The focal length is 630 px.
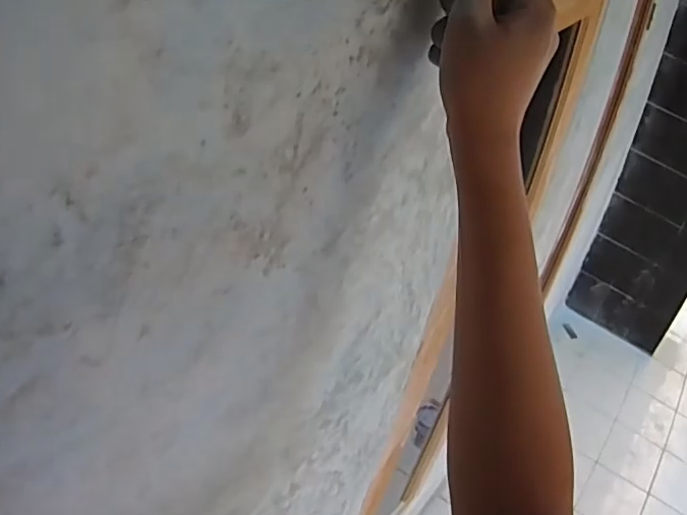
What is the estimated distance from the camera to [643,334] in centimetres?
318.9

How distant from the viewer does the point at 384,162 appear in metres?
0.44

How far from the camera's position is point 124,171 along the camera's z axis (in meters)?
0.24

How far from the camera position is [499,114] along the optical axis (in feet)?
1.11

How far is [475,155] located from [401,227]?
7.51 inches

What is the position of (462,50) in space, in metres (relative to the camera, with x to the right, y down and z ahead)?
(0.069, -0.117, 0.338)

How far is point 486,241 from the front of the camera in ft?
1.18

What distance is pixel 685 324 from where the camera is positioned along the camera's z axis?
353.3 centimetres

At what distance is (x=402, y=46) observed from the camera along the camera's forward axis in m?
0.38

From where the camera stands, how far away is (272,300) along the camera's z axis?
40.0 cm

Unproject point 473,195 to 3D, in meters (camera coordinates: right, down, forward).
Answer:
(0.076, -0.036, 0.359)

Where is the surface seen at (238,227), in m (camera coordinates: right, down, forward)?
(-0.055, -0.016, 0.326)

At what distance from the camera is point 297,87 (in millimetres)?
309
